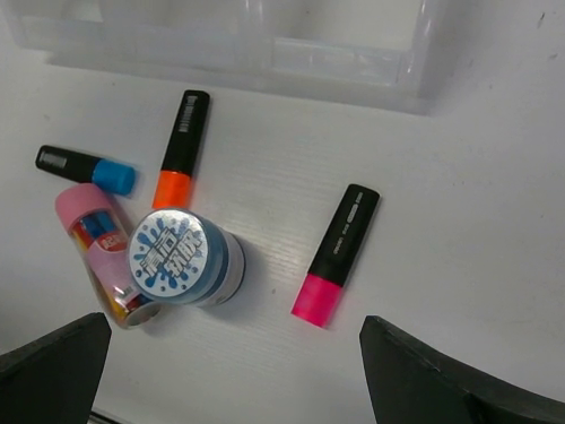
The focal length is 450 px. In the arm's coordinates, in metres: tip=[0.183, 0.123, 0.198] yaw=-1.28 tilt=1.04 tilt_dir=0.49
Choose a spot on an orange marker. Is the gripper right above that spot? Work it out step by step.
Orange marker: pixel (173, 192)
Where the gripper would land: (323, 326)
Offset right in the picture ≈ -0.117 m
Offset up in the picture ≈ 0.108 m
Picture right, in the arm's axes = (cos(yaw), sin(yaw)) = (cos(-1.28), sin(-1.28)) = (0.287, -0.958)
Picture up, in the arm's axes = (-sin(yaw), cos(yaw)) = (0.958, 0.287)
Move = offset right * picture right + offset up * picture up = -0.117 * (0.287, -0.958) + 0.108 * (0.958, 0.287) = (0.070, 0.143) m
New position = tip + move = (0.183, 0.123) + (0.070, 0.143) = (0.253, 0.266) m
Length of the move = sqrt(0.070^2 + 0.143^2) = 0.159 m
Lined up (within 0.02 m)? 0.159 >= 0.02, so no
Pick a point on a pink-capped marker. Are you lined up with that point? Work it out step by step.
Pink-capped marker: pixel (319, 299)
Where the gripper would land: (323, 326)
Offset right in the picture ≈ -0.001 m
Offset up in the picture ≈ 0.020 m
Picture right, in the arm's axes = (cos(yaw), sin(yaw)) = (cos(-1.28), sin(-1.28)) = (0.287, -0.958)
Picture up, in the arm's axes = (-sin(yaw), cos(yaw)) = (0.958, 0.287)
Move = offset right * picture right + offset up * picture up = -0.001 * (0.287, -0.958) + 0.020 * (0.958, 0.287) = (0.019, 0.007) m
New position = tip + move = (0.183, 0.123) + (0.019, 0.007) = (0.202, 0.130) m
Length of the move = sqrt(0.019^2 + 0.007^2) = 0.02025 m
Lined up (within 0.02 m)? 0.02025 >= 0.02, so no
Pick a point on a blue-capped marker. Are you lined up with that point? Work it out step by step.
Blue-capped marker: pixel (115, 178)
Where the gripper would land: (323, 326)
Offset right in the picture ≈ -0.170 m
Offset up in the picture ≈ 0.125 m
Picture right, in the arm's axes = (cos(yaw), sin(yaw)) = (cos(-1.28), sin(-1.28)) = (0.287, -0.958)
Picture up, in the arm's axes = (-sin(yaw), cos(yaw)) = (0.958, 0.287)
Move = offset right * picture right + offset up * picture up = -0.170 * (0.287, -0.958) + 0.125 * (0.958, 0.287) = (0.071, 0.199) m
New position = tip + move = (0.183, 0.123) + (0.071, 0.199) = (0.254, 0.322) m
Length of the move = sqrt(0.071^2 + 0.199^2) = 0.211 m
Lined up (within 0.02 m)? 0.211 >= 0.02, so no
